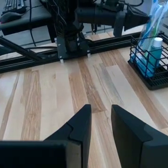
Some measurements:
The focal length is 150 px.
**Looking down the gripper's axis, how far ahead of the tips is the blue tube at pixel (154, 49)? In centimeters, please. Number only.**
34.1

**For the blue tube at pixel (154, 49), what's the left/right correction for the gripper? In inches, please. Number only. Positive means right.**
+7.2

